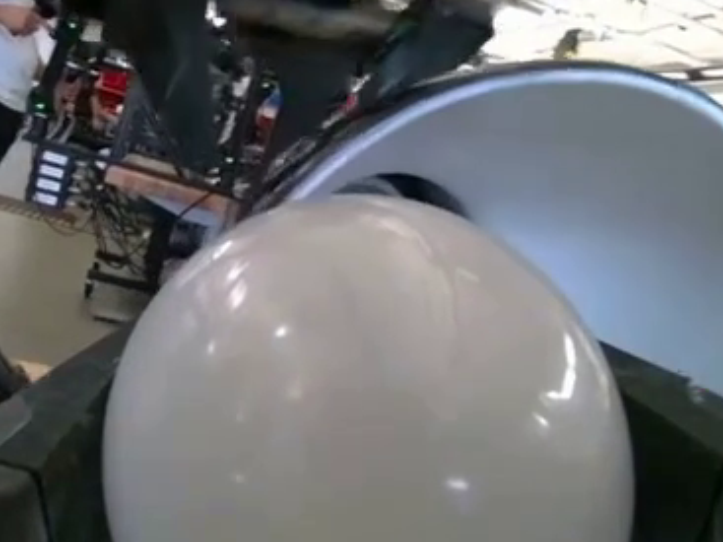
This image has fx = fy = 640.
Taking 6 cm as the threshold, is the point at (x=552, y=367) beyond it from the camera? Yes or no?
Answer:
yes
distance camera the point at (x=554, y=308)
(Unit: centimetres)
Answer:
8.4 cm
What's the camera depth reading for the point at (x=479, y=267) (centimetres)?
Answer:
8.2 cm
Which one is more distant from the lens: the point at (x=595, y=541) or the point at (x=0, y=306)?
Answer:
the point at (x=0, y=306)
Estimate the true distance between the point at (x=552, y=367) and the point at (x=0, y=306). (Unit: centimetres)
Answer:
283.4 cm
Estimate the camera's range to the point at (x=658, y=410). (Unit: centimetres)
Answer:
8.3 cm
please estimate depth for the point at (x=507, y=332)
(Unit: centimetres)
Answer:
7.7 cm
